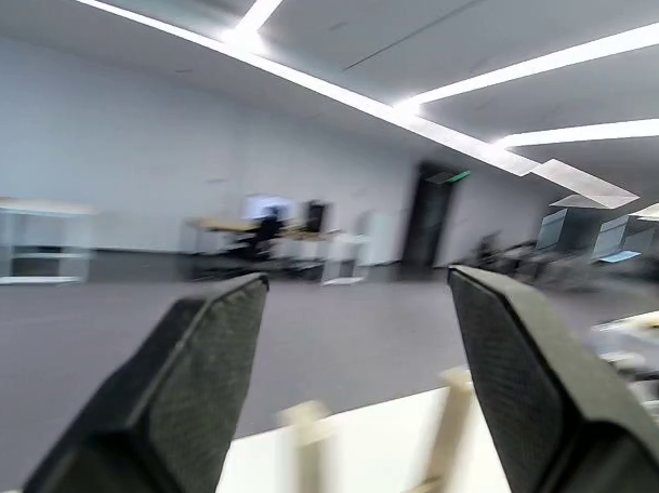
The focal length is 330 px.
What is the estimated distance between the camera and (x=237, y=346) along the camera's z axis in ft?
0.261

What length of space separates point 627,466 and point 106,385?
84mm

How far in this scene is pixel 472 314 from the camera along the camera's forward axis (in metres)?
0.080

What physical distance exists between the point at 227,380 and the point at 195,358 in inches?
0.54

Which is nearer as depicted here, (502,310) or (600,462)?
(600,462)

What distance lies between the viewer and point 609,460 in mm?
44

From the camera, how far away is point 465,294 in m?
0.083

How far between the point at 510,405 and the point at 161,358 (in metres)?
0.068

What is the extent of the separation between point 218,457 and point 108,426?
28 mm

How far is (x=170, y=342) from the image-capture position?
65 millimetres

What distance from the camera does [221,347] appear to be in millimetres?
73

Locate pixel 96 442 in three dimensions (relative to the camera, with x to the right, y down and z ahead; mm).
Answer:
(-37, 31, 50)

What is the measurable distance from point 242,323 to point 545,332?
0.217 ft

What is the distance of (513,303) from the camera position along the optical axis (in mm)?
65

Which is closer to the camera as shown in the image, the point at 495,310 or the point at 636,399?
the point at 636,399

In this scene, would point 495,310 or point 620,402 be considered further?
point 495,310

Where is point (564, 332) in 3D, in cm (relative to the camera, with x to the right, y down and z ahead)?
(4.4, 1.6, 6.0)

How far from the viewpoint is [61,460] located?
4.7 centimetres

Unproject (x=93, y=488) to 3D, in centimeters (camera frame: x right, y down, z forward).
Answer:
(-3.7, 3.8, 4.9)

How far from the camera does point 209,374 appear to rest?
0.225 ft
